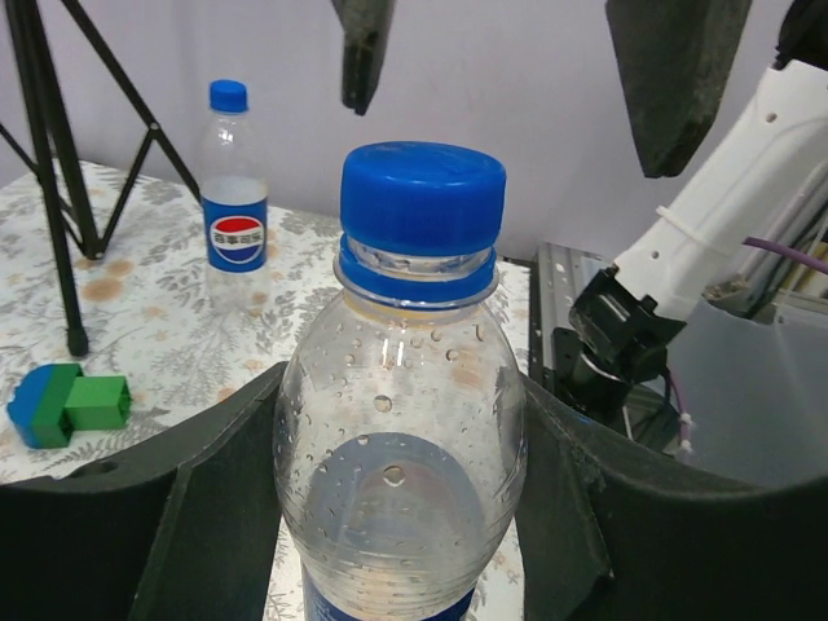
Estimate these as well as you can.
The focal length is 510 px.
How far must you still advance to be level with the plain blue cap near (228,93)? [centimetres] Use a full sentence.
In the pointing direction, the distance still to close between the jaws and the plain blue cap near (228,93) is 31.3 centimetres.
